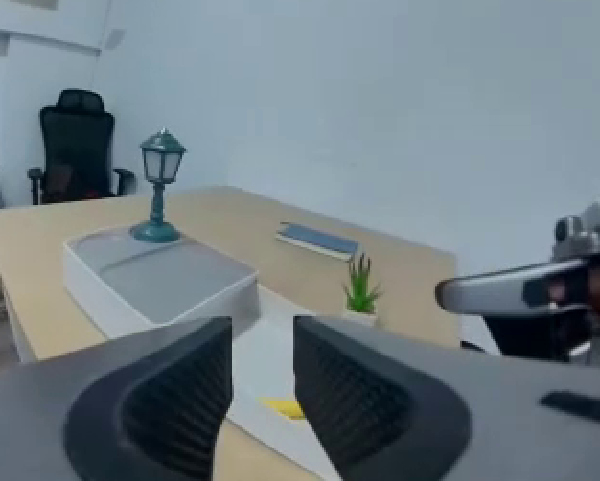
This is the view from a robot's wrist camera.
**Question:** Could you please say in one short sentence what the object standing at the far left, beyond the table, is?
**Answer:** It is a black office chair.

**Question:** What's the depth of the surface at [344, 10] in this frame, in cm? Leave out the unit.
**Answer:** 88

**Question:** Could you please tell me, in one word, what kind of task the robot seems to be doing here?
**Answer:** Grasping

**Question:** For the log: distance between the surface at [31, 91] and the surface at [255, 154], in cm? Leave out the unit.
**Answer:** 164

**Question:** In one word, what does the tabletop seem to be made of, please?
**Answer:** Wood

